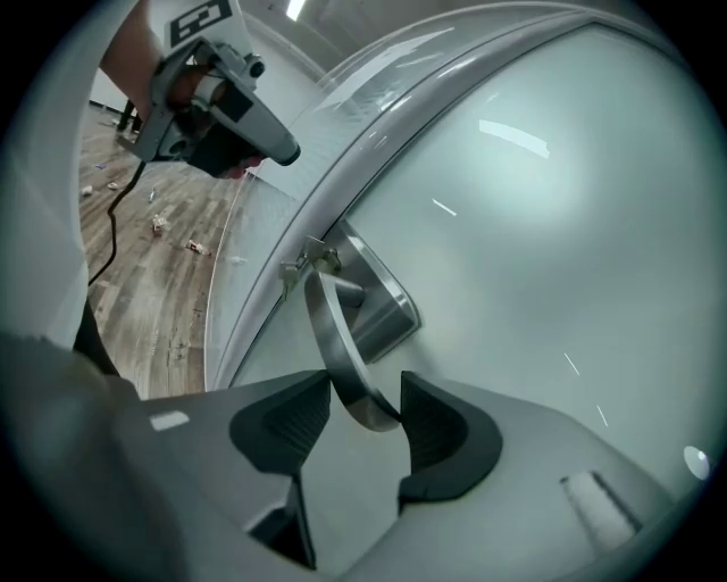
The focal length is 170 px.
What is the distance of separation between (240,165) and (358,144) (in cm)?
13.7

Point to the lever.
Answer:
[335,331]

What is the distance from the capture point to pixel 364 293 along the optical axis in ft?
0.512

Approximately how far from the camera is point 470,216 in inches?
4.87

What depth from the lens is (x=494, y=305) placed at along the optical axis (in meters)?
0.102

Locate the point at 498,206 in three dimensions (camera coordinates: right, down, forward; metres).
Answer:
(0.107, -0.065, 0.110)

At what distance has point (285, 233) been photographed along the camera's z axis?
232 mm

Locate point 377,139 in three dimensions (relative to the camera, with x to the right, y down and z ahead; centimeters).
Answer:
(1.5, -17.7, 16.7)

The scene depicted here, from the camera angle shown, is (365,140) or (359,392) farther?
(365,140)

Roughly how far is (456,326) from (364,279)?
0.300 feet

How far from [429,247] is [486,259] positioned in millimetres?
48

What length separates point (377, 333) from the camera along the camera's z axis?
0.494ft

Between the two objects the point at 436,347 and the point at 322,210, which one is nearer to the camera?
the point at 436,347

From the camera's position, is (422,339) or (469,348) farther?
(422,339)

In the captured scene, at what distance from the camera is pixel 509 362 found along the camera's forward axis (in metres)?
0.087

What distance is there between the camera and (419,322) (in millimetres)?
134

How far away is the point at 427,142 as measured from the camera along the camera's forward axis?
164mm

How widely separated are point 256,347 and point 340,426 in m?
0.256
